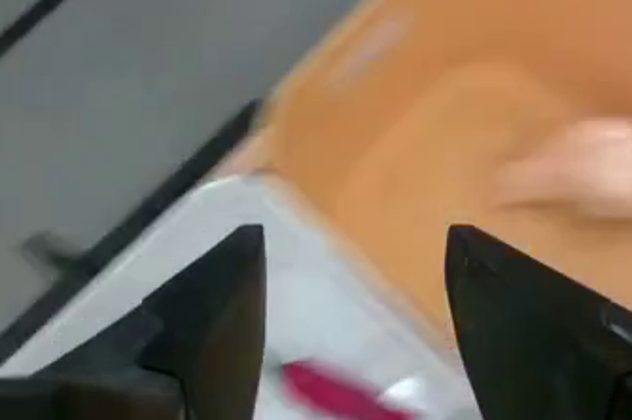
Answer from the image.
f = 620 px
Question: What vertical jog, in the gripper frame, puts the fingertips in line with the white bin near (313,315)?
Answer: Move the gripper 0.102 m down.

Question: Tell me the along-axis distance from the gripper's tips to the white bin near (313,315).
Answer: It's 0.129 m.

